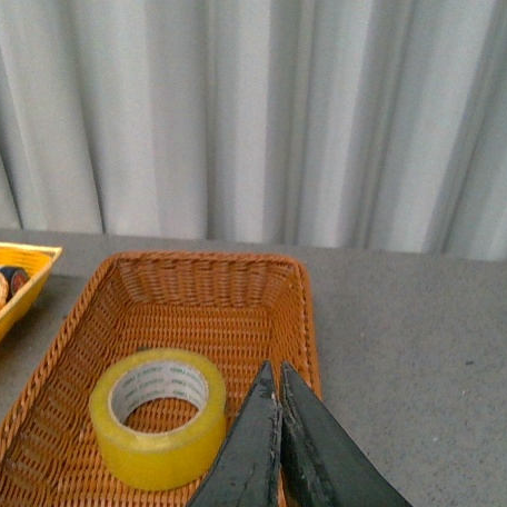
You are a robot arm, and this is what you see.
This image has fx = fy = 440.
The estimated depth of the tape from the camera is 0.321 m.
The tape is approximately 0.102 m in width.
